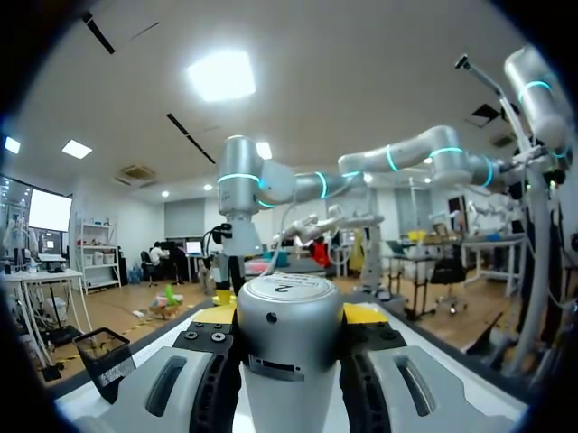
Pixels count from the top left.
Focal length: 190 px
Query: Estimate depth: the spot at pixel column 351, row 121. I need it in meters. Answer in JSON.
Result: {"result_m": 2.437}
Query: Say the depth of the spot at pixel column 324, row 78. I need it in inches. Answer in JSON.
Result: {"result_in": 63.5}
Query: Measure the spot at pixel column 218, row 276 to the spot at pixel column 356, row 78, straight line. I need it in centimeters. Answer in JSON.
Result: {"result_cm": 225.0}
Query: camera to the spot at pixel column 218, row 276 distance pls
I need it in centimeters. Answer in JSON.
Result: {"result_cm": 39.3}
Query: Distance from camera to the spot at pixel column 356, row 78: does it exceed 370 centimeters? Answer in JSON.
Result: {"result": false}
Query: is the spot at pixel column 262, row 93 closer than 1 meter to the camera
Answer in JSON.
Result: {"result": false}
